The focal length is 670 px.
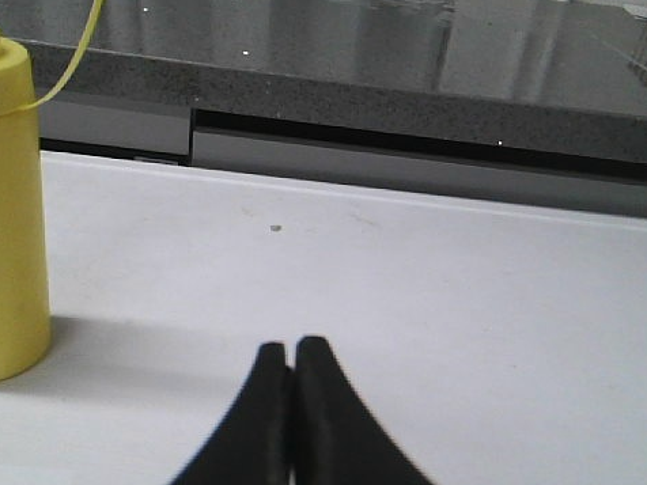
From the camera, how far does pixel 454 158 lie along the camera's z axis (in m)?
0.60

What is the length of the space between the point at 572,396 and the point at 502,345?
0.161ft

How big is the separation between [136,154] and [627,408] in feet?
1.40

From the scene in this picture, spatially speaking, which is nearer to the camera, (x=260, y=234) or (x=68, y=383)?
(x=68, y=383)

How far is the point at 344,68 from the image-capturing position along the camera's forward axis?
22.79 inches

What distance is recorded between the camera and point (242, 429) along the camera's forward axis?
8.4 centimetres

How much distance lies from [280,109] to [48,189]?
197mm

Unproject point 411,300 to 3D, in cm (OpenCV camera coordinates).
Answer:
(5.9, 3.9, 45.6)

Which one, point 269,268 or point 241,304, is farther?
point 269,268

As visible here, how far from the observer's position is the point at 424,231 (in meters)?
0.54

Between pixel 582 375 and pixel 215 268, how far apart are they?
0.788 ft

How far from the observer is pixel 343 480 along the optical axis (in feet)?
0.24

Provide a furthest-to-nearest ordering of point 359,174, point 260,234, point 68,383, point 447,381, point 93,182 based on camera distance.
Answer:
point 359,174
point 93,182
point 260,234
point 447,381
point 68,383

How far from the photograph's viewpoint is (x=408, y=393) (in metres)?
0.38

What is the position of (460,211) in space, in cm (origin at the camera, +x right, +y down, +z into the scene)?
(11.8, -2.7, 58.4)

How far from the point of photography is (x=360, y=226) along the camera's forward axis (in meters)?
0.54

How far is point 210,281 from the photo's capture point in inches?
17.45

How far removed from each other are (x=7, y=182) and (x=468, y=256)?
13.39 inches

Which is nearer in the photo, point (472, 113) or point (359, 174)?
point (472, 113)

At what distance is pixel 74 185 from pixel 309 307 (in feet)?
0.76

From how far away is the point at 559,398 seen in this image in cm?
39.3

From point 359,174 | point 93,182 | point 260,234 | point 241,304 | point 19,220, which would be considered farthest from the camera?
point 359,174

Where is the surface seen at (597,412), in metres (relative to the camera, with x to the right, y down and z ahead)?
(0.151, 0.094, 0.388)
